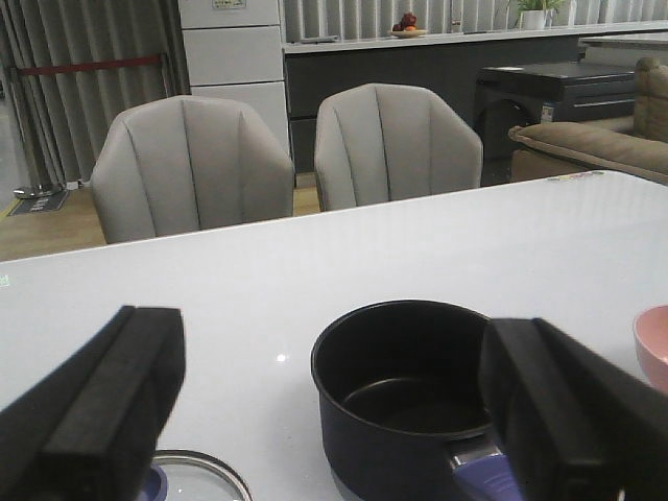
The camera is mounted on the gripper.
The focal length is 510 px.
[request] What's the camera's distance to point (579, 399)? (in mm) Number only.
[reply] 82
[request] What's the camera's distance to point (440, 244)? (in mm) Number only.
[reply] 805
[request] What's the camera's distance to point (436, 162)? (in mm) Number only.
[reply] 1424
